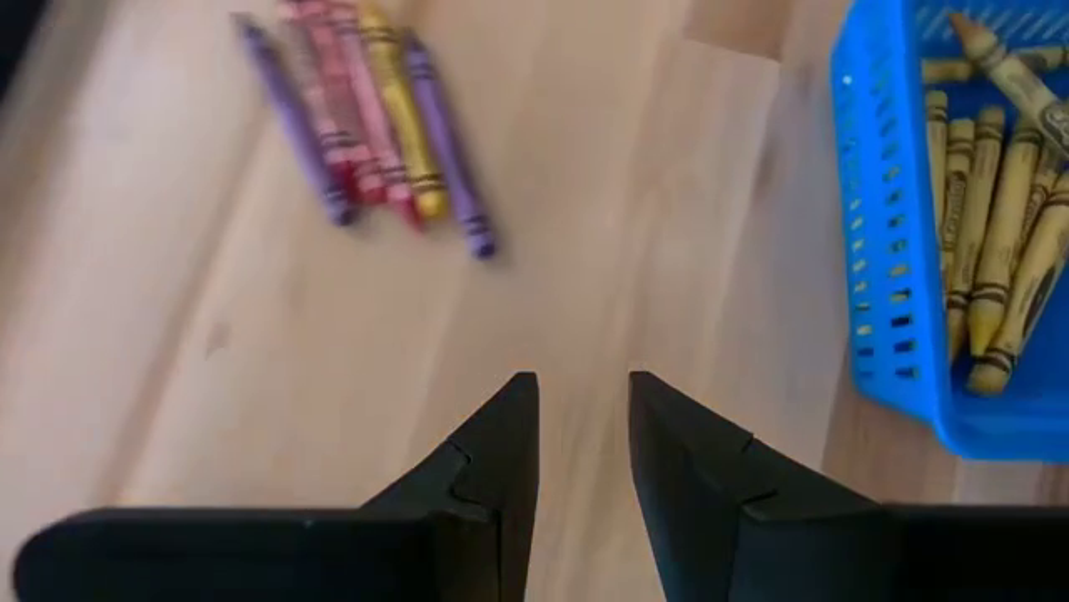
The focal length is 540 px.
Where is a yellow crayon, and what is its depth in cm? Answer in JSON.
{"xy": [993, 116], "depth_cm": 18.4}
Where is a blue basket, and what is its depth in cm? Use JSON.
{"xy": [1011, 427], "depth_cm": 13.3}
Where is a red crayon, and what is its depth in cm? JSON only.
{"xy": [321, 30], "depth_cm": 20.0}
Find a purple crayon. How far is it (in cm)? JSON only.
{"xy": [470, 211], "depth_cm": 18.9}
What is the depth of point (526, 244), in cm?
19.1
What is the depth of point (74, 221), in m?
0.195
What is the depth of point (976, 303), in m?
0.173
